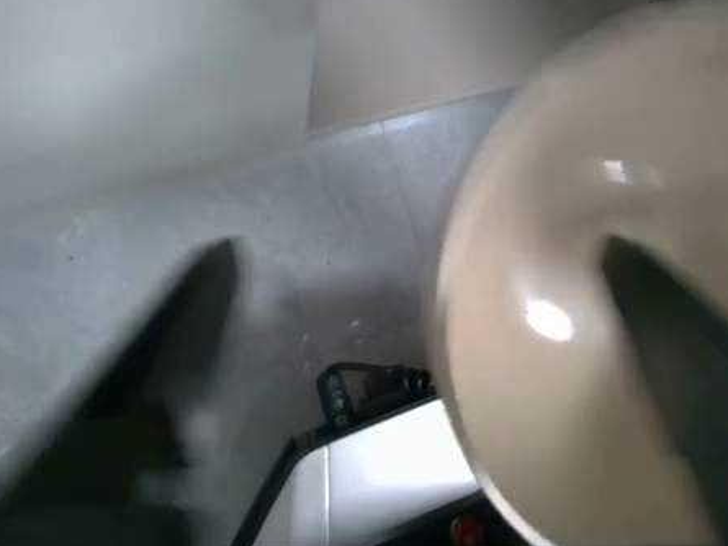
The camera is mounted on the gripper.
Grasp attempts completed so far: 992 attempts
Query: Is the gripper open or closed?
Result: Open, with the fingers apart
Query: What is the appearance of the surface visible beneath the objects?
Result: A smooth grey surface
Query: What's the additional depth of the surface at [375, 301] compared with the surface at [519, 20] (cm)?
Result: 10.0 cm.
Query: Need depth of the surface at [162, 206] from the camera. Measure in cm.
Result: 66.1 cm.
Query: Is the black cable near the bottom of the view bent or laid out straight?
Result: The black cable is bent into a loop.
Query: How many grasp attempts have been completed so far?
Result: A total of 992 grasp attempts have been completed so far.
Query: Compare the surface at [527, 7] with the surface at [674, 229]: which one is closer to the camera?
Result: The surface at [674, 229].
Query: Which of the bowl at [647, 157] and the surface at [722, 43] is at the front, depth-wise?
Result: The surface at [722, 43].
